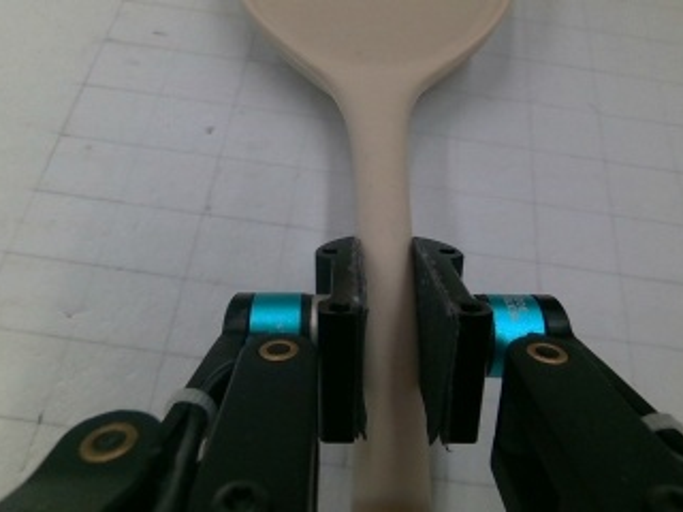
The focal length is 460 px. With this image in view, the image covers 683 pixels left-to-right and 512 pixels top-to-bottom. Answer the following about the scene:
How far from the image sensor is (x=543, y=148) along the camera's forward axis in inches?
5.81

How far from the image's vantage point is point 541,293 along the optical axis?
0.419ft

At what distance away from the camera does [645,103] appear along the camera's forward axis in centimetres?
15.8

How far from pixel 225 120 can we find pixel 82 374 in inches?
3.22

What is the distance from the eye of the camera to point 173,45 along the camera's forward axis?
154mm

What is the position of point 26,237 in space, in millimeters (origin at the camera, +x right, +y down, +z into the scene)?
(-85, -5, 123)

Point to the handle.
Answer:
(378, 161)

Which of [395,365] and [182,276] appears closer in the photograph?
[395,365]

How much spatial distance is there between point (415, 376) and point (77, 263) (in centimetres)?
9.2

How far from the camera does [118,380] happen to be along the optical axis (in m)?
0.111

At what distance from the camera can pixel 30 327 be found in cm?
11.4

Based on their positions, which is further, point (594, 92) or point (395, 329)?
point (594, 92)

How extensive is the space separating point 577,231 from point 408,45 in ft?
0.244

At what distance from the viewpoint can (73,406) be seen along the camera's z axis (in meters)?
0.108

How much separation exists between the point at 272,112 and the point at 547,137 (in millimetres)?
89

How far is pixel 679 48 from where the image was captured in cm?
17.1

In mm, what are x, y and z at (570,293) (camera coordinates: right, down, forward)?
(64, 10, 129)

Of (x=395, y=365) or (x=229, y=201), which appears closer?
(x=395, y=365)
